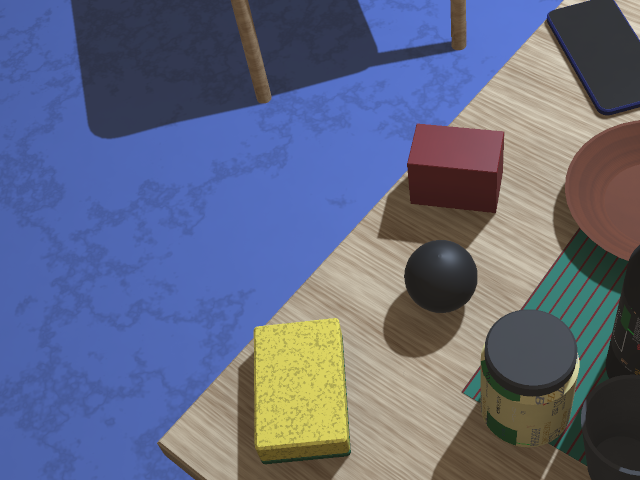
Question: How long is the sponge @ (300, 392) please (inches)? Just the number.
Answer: 4.4

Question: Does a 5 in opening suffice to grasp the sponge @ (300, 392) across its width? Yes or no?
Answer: Yes

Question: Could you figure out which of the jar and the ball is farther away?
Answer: ball

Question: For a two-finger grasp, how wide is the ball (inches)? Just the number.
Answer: 2.3

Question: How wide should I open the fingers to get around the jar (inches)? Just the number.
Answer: 2.6

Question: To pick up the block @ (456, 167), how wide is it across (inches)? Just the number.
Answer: 3.2

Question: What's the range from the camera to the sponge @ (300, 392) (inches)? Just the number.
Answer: 29.9

